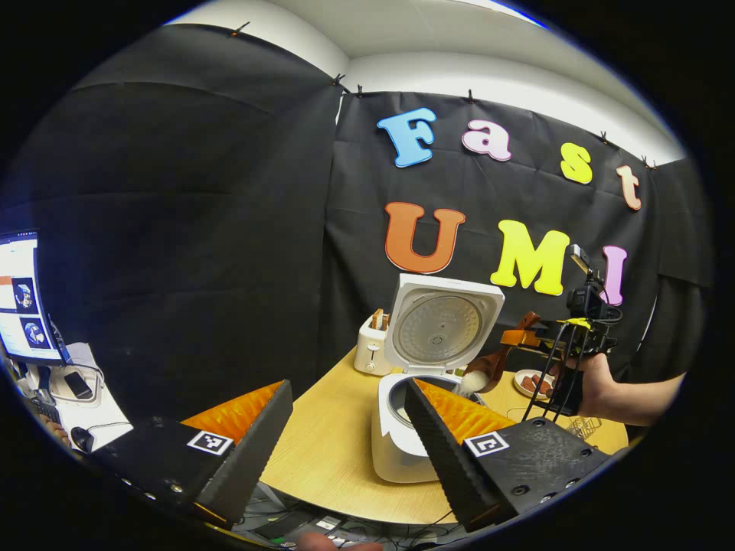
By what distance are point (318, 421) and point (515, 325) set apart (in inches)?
32.60

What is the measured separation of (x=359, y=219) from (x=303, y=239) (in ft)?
0.804

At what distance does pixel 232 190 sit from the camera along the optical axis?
0.612 m

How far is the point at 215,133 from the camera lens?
1.595 feet

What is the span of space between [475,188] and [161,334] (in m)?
1.228

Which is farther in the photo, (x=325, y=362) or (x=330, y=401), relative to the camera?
(x=325, y=362)

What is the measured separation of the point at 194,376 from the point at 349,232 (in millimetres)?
846

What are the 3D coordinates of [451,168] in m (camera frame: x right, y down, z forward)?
(0.345, -0.495, 0.870)

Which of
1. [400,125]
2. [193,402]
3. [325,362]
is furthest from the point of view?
[325,362]

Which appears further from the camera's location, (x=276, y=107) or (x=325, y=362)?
(x=325, y=362)

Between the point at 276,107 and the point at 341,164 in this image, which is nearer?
the point at 276,107

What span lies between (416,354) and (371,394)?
8.36 inches

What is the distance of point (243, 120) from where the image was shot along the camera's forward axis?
0.544 metres

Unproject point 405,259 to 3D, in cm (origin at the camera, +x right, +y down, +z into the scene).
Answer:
(15.0, -7.0, 95.5)

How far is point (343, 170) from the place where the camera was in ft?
3.119

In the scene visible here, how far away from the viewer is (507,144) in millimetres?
775

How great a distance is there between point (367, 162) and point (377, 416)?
1013 millimetres

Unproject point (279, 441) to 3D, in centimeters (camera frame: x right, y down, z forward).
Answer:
(-17.0, 37.4, 35.4)

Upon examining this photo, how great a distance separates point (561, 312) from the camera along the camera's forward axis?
76.7 cm

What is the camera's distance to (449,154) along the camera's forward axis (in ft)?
2.825

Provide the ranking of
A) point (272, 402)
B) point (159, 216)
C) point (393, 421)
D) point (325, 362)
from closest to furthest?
point (272, 402) → point (393, 421) → point (159, 216) → point (325, 362)

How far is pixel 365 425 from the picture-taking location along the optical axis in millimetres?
454

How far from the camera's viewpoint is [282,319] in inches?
34.49
